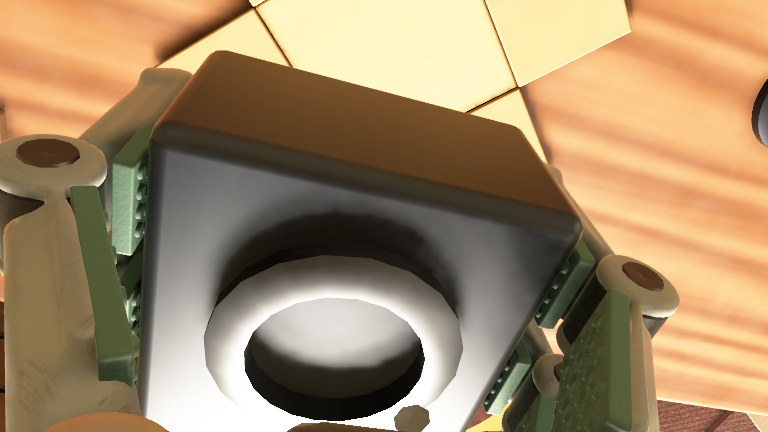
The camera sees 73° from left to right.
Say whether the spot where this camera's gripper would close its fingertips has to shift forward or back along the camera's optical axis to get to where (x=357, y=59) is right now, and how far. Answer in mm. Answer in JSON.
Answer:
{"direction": "forward", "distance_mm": 212}

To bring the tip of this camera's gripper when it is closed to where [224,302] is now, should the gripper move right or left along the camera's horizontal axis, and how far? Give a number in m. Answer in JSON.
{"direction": "left", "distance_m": 0.019}

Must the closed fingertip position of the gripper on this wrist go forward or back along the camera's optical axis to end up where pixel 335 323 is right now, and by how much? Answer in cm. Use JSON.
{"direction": "back", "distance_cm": 2.9}

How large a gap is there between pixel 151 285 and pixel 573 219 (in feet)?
0.263

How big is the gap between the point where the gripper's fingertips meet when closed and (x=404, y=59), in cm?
24.0

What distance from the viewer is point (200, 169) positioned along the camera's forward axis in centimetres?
8.6

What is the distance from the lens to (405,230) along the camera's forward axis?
9.5 centimetres

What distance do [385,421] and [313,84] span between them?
76 millimetres

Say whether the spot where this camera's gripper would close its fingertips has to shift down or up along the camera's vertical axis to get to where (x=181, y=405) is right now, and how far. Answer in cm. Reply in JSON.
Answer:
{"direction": "down", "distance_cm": 4.1}

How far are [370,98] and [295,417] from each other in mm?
72

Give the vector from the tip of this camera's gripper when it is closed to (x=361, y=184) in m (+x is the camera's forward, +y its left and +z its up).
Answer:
(-0.046, -0.006, 0.007)

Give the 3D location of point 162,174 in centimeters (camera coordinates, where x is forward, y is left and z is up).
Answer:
(8.6, 3.6, 0.7)

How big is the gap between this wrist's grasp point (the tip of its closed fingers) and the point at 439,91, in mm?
249

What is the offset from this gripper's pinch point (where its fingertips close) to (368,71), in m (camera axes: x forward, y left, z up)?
(0.217, 0.000, 0.099)

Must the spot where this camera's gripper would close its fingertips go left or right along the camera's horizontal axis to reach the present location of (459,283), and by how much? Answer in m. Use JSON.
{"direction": "right", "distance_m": 0.025}

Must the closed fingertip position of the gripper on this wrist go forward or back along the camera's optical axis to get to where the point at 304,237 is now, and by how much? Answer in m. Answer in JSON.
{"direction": "back", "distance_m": 0.041}

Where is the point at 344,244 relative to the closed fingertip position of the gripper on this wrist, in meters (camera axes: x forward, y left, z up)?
(-0.041, -0.003, -0.003)

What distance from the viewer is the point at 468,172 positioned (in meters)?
0.101

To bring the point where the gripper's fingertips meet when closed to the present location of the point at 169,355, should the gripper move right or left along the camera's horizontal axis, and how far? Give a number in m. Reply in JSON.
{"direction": "left", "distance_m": 0.034}

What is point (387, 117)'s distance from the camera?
113 millimetres
